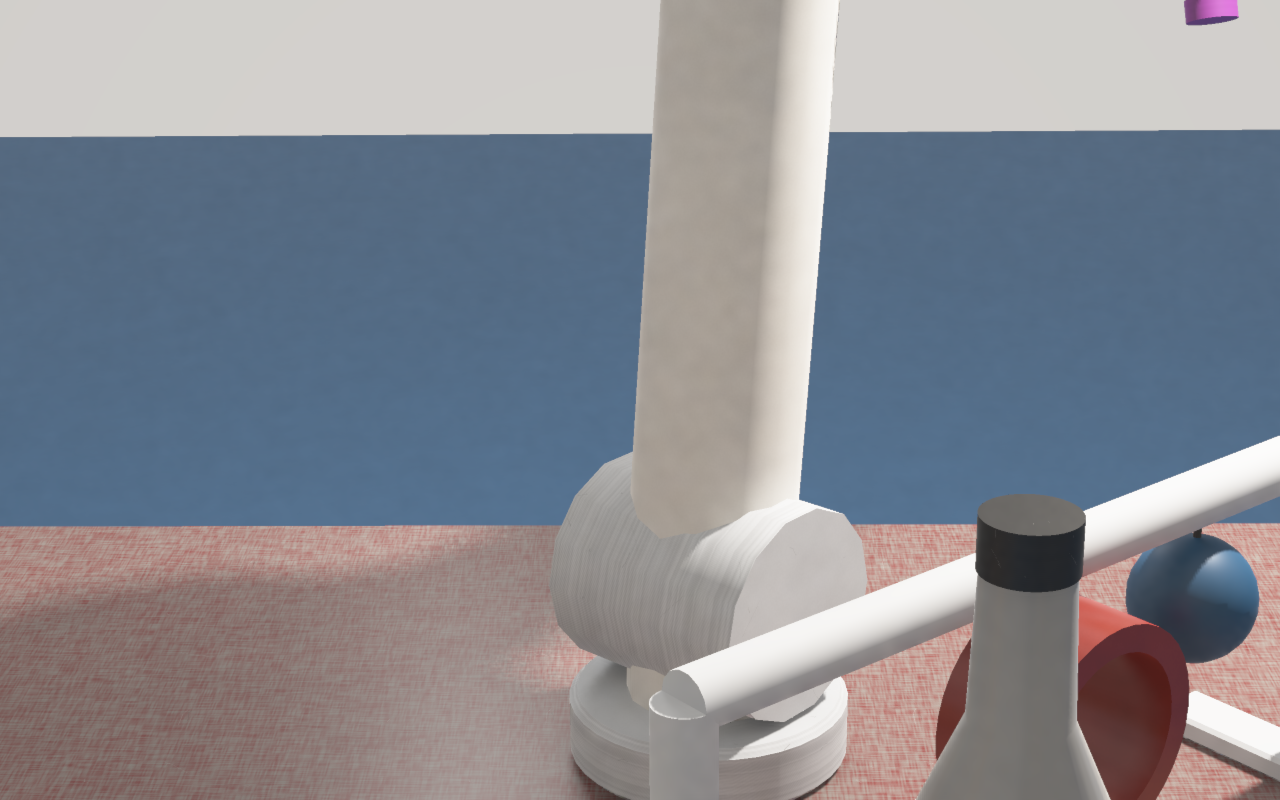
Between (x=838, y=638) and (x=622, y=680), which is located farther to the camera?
(x=622, y=680)

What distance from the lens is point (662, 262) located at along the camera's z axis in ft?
3.352

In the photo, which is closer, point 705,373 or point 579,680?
point 705,373

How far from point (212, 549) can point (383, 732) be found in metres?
0.264

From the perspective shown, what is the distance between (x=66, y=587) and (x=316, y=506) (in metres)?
1.815

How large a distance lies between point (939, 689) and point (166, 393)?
8.381 ft

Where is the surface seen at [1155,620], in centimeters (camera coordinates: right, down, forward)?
(22.0, 9.4, 95.9)

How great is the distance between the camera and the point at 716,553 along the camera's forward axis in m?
1.028

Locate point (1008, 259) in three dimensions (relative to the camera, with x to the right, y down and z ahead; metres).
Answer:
(0.691, -0.263, 4.205)

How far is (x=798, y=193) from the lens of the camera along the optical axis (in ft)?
3.298

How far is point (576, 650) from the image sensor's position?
4.008ft

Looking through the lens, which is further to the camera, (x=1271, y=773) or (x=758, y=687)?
(x=1271, y=773)

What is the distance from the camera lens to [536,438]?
132.04 inches

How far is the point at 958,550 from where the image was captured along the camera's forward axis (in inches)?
52.82

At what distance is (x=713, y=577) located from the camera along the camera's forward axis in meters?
1.023

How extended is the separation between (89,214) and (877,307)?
1679 millimetres

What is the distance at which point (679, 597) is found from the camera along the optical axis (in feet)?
3.388
